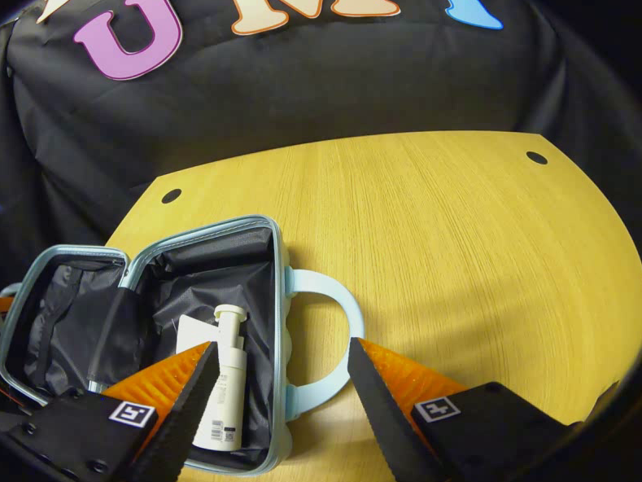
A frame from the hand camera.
distance camera the wooden table at (453, 250)
Measure in inches. Reply in plain English.
Answer: It's roughly 12.3 in from the lens.
Need depth of the light-blue suitcase at (276, 282) from the camera. Measure in inches. Reply in plain English.
Answer: Looks like 9.4 in.
Where along the depth axis is the point at (410, 295), counting from the camera in inches? Reply in plain English.
Answer: Approximately 11.0 in.
checking depth order, the white pump bottle at (225, 384) or the point at (200, 113) nearer the camera? Reply in plain English.
Answer: The white pump bottle at (225, 384) is nearer the lens.
